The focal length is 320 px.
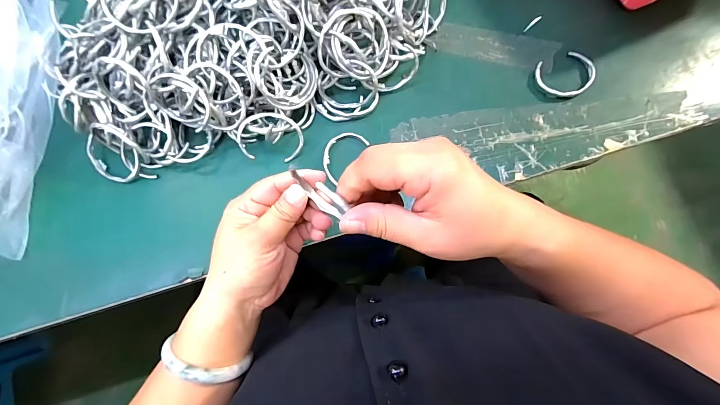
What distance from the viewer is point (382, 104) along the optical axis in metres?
0.385

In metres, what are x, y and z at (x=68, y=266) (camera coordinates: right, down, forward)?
(-0.322, 0.070, 0.358)

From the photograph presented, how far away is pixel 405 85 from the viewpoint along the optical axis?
38.7cm

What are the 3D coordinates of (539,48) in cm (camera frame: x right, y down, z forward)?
(21.5, -18.4, 38.9)

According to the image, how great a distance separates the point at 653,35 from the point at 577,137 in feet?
0.547

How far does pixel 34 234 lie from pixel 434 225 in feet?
1.471

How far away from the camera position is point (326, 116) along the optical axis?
1.245 ft

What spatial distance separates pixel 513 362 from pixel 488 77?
0.320 metres

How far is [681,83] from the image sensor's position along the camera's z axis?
1.219 feet

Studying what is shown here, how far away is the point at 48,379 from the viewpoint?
3.216 feet

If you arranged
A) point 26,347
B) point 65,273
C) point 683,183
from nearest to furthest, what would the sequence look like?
point 65,273
point 26,347
point 683,183

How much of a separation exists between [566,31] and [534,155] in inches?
6.57

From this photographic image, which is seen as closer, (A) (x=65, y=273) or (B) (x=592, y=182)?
(A) (x=65, y=273)

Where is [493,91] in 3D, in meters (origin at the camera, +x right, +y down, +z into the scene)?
(0.157, -0.131, 0.382)

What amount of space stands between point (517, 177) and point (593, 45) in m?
0.190

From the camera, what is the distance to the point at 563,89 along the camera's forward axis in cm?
37.0

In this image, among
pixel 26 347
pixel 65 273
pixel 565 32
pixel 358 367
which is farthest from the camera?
pixel 26 347

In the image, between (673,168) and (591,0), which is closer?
(591,0)

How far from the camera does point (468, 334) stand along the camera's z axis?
0.667 feet

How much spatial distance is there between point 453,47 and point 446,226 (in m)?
0.304

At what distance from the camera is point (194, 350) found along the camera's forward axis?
23.6 centimetres

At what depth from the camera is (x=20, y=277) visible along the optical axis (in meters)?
0.357
